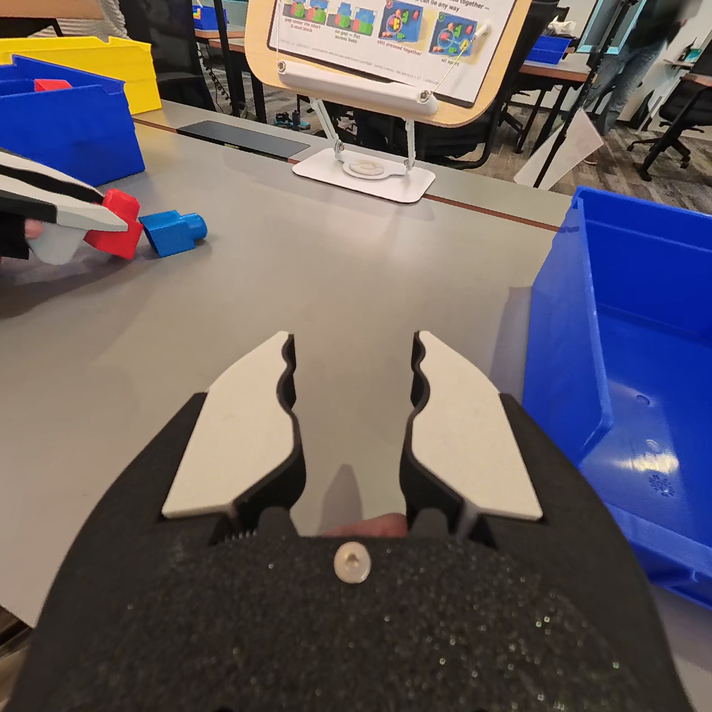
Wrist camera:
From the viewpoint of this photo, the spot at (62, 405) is 20.3 centimetres away.
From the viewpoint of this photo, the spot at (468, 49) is 34.0 centimetres away.
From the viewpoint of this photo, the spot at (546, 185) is 195.4 centimetres away.
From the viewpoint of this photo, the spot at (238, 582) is 4.7 centimetres away.
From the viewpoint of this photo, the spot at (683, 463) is 21.4 centimetres away.
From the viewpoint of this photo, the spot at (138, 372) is 22.7 centimetres away.
